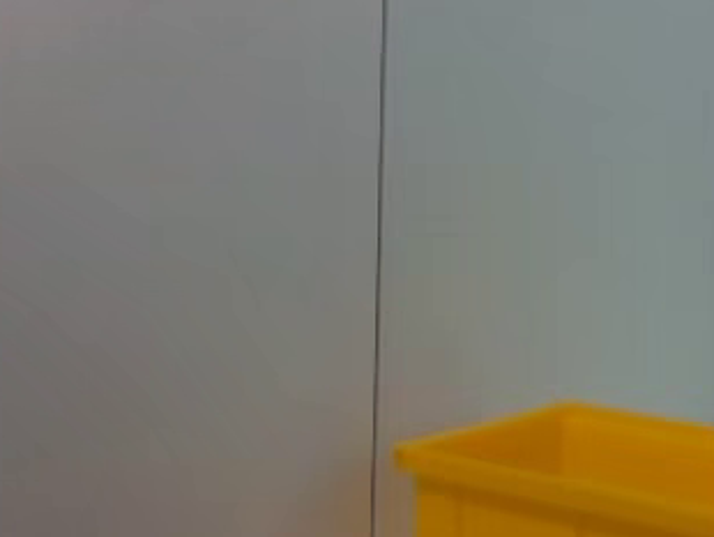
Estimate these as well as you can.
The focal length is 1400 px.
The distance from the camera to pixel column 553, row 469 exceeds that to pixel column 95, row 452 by 17 centimeters.
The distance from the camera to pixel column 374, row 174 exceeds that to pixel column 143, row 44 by 12 centimeters.
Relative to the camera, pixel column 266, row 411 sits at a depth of 61 centimeters.
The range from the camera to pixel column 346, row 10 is 62 centimeters.
